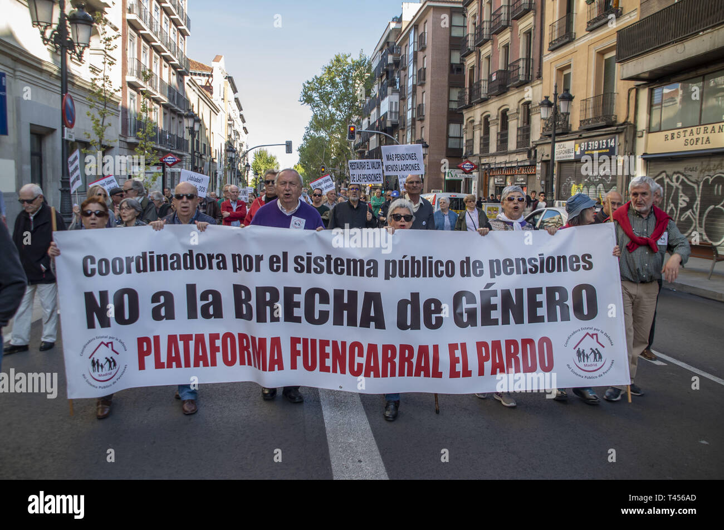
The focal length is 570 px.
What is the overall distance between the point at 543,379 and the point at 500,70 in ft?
97.7

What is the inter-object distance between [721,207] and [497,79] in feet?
58.5

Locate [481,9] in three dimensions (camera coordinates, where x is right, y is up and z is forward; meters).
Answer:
(7.46, 15.96, 35.44)

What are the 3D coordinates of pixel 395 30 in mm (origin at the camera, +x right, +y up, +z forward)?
(3877, 26982, 65312)

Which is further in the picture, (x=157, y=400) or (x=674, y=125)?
(x=674, y=125)

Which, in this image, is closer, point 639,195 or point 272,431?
point 272,431

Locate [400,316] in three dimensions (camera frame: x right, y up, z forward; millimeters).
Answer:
(299, -402, 4449)

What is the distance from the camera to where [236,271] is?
4.55 m

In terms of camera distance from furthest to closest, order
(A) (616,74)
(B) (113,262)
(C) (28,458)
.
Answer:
(A) (616,74)
(B) (113,262)
(C) (28,458)

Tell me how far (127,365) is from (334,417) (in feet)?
5.40

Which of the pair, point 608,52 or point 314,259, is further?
point 608,52

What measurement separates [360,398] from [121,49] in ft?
104

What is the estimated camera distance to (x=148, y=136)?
2105 cm

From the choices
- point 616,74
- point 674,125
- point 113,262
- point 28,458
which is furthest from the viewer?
point 616,74

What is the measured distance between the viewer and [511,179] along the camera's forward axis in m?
30.6

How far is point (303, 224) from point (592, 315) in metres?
2.62

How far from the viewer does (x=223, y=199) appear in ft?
45.9

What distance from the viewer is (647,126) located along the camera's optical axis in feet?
64.6

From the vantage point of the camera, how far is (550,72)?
87.3 feet

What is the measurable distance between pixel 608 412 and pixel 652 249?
4.73 ft

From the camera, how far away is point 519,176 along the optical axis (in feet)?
97.0

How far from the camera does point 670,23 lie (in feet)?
56.2

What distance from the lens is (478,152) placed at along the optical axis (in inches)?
1416
